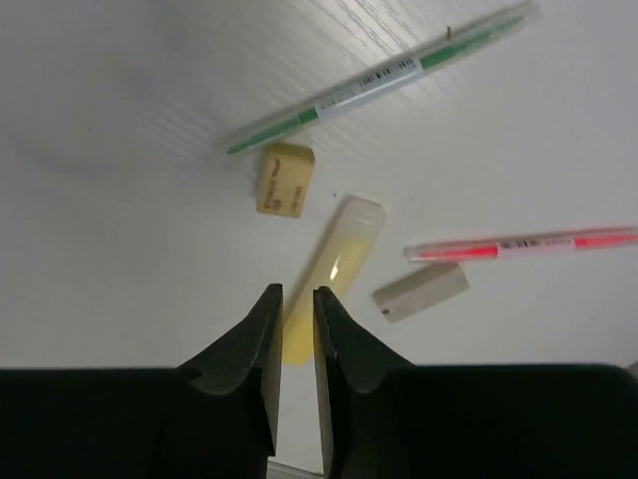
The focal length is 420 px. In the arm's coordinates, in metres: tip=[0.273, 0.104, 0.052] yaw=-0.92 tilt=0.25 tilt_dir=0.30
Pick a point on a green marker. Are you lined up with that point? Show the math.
Green marker: at (402, 70)
Where the gripper would land: (286, 198)
Error right in the image ≈ 0.052 m
Error up in the image ≈ 0.055 m
Image right, in the arm's axes = (cos(yaw), sin(yaw)) = (cos(-0.92), sin(-0.92)) = (0.606, -0.796)
Image up, in the arm's axes = (-sin(yaw), cos(yaw)) = (0.796, 0.606)
Move = error right × image right + error up × image up = 0.052 × (0.606, -0.796) + 0.055 × (0.796, 0.606) = (0.075, -0.008) m
Goal = tip + move = (0.273, 0.104) + (0.075, -0.008) = (0.348, 0.096) m
Length of the move = √(0.075² + (-0.008)²) = 0.075 m
Lined up (within 0.02 m)? 0.075 ≥ 0.02, so no
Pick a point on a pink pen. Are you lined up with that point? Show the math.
Pink pen: at (551, 243)
Where the gripper would land: (286, 198)
Error right in the image ≈ 0.155 m
Error up in the image ≈ -0.047 m
Image right, in the arm's axes = (cos(yaw), sin(yaw)) = (cos(-0.92), sin(-0.92)) = (0.606, -0.796)
Image up, in the arm's axes = (-sin(yaw), cos(yaw)) = (0.796, 0.606)
Move = error right × image right + error up × image up = 0.155 × (0.606, -0.796) + (-0.047) × (0.796, 0.606) = (0.057, -0.152) m
Goal = tip + move = (0.273, 0.104) + (0.057, -0.152) = (0.330, -0.048) m
Length of the move = √(0.057² + (-0.152)²) = 0.162 m
Lined up (within 0.02 m)? 0.162 ≥ 0.02, so no
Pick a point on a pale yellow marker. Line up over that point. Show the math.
Pale yellow marker: at (341, 257)
Where the gripper would land: (286, 198)
Error right in the image ≈ 0.029 m
Error up in the image ≈ -0.045 m
Image right, in the arm's axes = (cos(yaw), sin(yaw)) = (cos(-0.92), sin(-0.92)) = (0.606, -0.796)
Image up, in the arm's axes = (-sin(yaw), cos(yaw)) = (0.796, 0.606)
Move = error right × image right + error up × image up = 0.029 × (0.606, -0.796) + (-0.045) × (0.796, 0.606) = (-0.018, -0.050) m
Goal = tip + move = (0.273, 0.104) + (-0.018, -0.050) = (0.255, 0.054) m
Length of the move = √((-0.018)² + (-0.050)²) = 0.053 m
Lined up before moving (within 0.02 m)? 0.053 ≥ 0.02, so no
